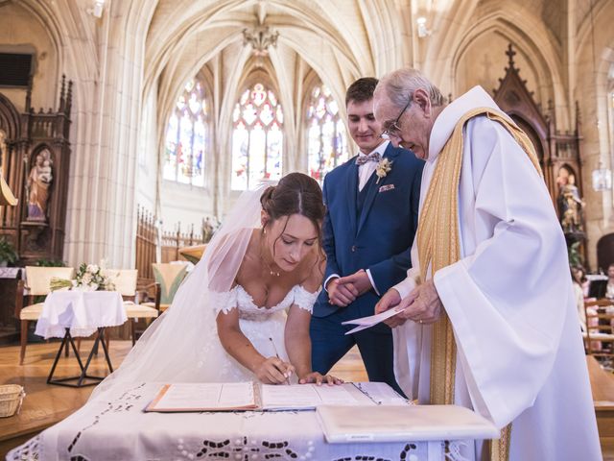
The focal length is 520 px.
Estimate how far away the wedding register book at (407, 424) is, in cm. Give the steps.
Edge pixels: (320, 426), (491, 422)
Real size ≈ 31.4 cm
Size in the image = √((491 - 320)² + (426 - 422)²) = 171 px
Distance = focal length × real size / size in the image = 520 × 31.4 / 171 = 95.5 cm
